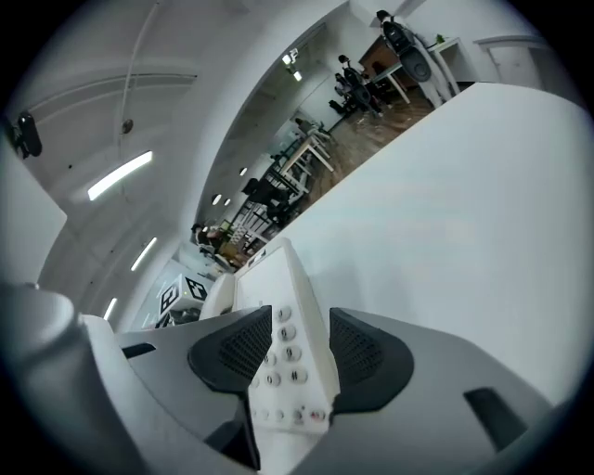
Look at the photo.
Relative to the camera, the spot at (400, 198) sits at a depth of 15.6cm.
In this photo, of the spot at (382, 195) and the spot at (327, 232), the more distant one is the spot at (327, 232).
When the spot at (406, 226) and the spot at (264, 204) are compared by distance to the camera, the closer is the spot at (406, 226).
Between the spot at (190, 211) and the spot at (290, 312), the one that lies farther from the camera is the spot at (190, 211).
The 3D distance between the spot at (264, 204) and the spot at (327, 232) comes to 233.0cm.
